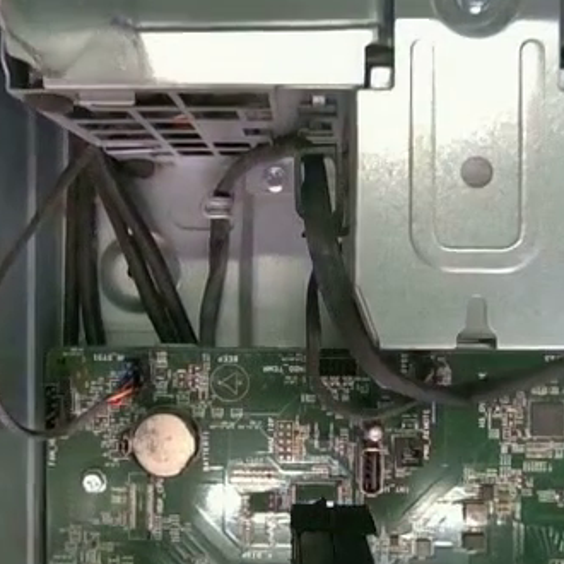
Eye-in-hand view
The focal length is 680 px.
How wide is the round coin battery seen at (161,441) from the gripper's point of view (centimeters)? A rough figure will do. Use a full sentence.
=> The round coin battery seen at (161,441) has a width of 2 cm.
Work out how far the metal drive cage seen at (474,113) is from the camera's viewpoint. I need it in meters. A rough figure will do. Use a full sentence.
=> The metal drive cage seen at (474,113) has a depth from the camera of 0.14 m.
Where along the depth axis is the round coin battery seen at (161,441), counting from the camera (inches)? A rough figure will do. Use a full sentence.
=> The range from the camera to the round coin battery seen at (161,441) is 9 in.
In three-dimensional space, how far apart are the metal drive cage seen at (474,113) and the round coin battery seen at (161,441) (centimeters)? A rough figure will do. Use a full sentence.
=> The estimated distance from the round coin battery seen at (161,441) to the metal drive cage seen at (474,113) is 14 cm.
